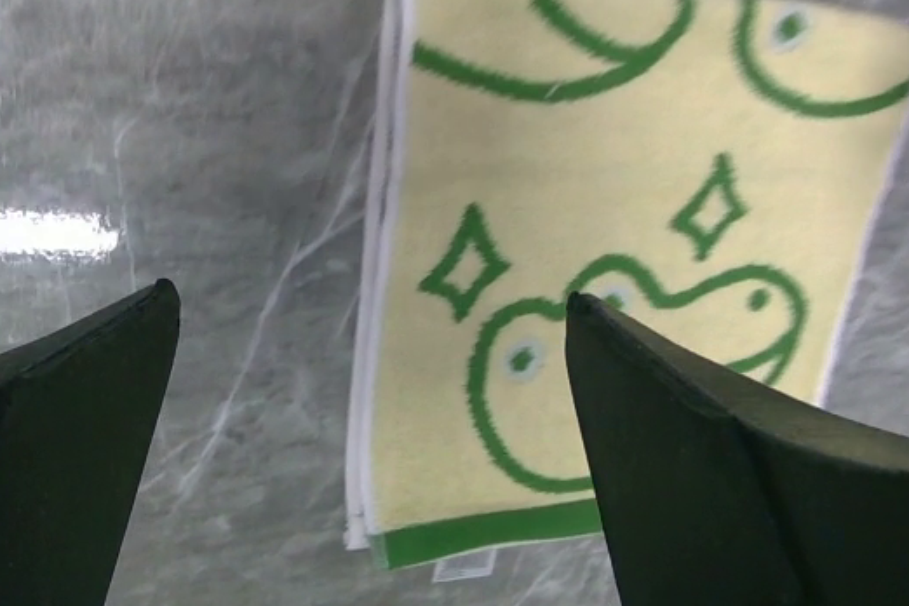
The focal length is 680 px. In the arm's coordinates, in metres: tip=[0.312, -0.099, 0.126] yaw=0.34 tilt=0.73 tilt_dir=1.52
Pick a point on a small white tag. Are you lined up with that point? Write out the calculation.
Small white tag: at (481, 559)
Spot straight below the gripper: (287, 212)
Offset right in the picture ≈ 0.089 m
Offset up in the picture ≈ -0.176 m
Picture right, in the arm's axes = (cos(yaw), sin(yaw)) = (cos(0.34), sin(0.34)) = (0.943, 0.333)
Picture up, in the arm's axes = (-sin(yaw), cos(yaw)) = (-0.333, 0.943)
Move = offset right * picture right + offset up * picture up = 0.089 * (0.943, 0.333) + (-0.176) * (-0.333, 0.943) = (0.143, -0.136) m
Goal = tip + move = (0.312, -0.099) + (0.143, -0.136) = (0.455, -0.235) m
Distance to move = sqrt(0.143^2 + (-0.136)^2) = 0.197 m
Lined up (within 0.02 m)? 0.197 >= 0.02, so no
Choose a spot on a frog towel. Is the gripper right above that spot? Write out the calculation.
Frog towel: at (667, 148)
Spot straight below the gripper: (287, 212)
Offset right in the picture ≈ 0.154 m
Offset up in the picture ≈ 0.021 m
Picture right, in the arm's axes = (cos(yaw), sin(yaw)) = (cos(0.34), sin(0.34)) = (0.943, 0.333)
Picture up, in the arm's axes = (-sin(yaw), cos(yaw)) = (-0.333, 0.943)
Move = offset right * picture right + offset up * picture up = 0.154 * (0.943, 0.333) + 0.021 * (-0.333, 0.943) = (0.138, 0.071) m
Goal = tip + move = (0.312, -0.099) + (0.138, 0.071) = (0.450, -0.028) m
Distance to move = sqrt(0.138^2 + 0.071^2) = 0.155 m
Lined up (within 0.02 m)? 0.155 >= 0.02, so no
